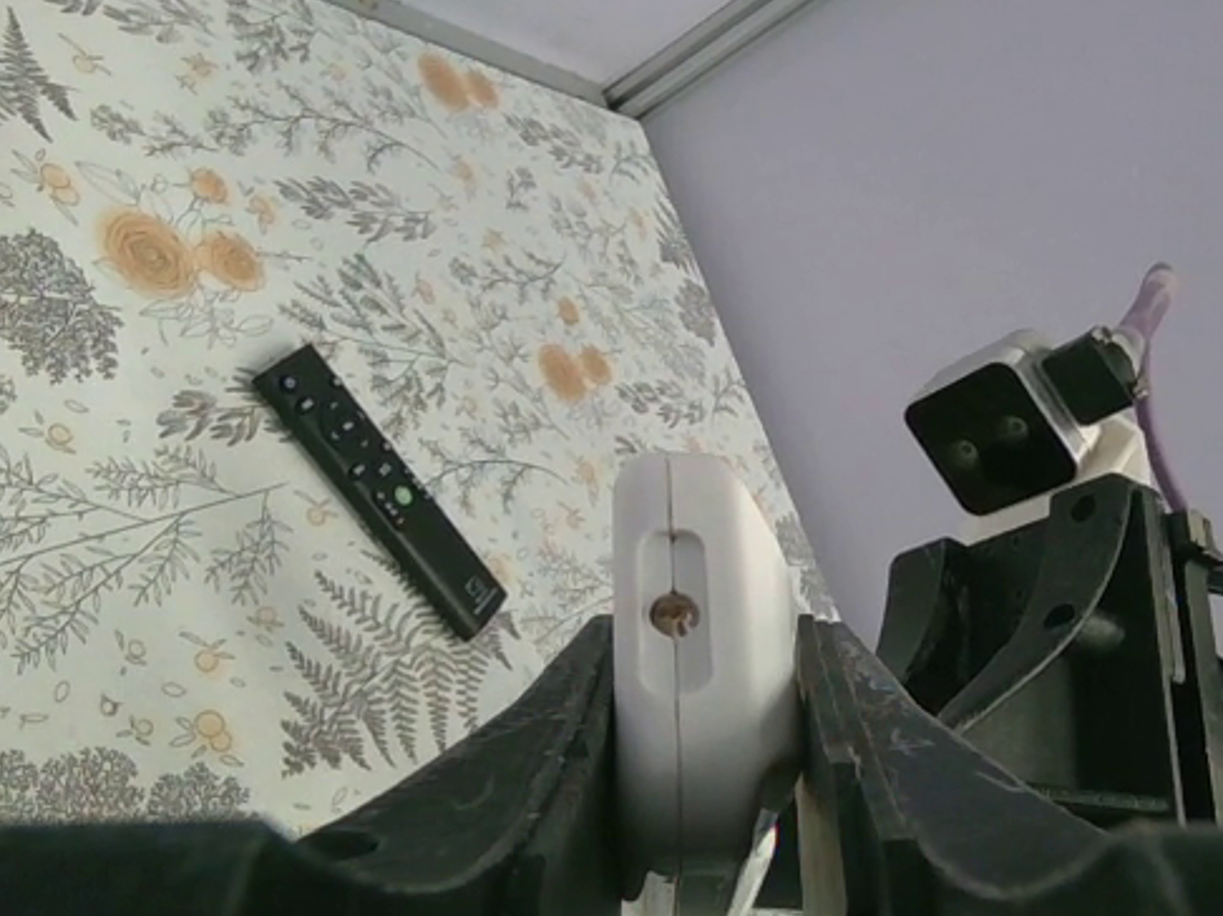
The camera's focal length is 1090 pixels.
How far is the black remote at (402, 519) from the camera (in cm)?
48.8
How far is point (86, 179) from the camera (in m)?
0.44
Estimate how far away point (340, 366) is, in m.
0.52
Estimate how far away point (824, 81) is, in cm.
86.2
